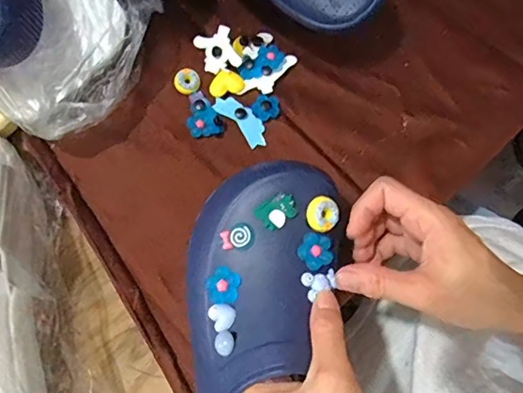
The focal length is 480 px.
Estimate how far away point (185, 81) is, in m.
0.445
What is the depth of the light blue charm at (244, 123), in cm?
43.7
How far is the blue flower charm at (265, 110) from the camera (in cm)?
43.9
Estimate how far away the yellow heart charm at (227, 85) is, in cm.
44.7
